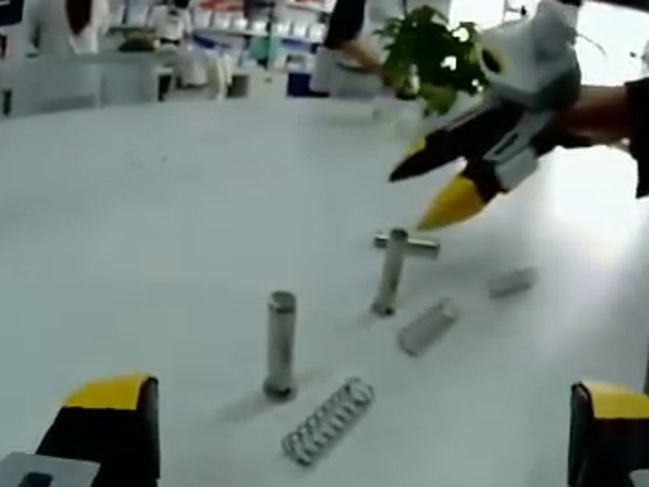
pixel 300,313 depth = 25 cm.
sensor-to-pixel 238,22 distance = 411 cm.
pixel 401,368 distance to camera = 21 cm.
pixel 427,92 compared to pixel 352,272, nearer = Pixel 352,272.
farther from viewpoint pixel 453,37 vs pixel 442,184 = Pixel 453,37.
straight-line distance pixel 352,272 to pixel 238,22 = 477 cm.
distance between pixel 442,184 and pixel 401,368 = 39 cm.
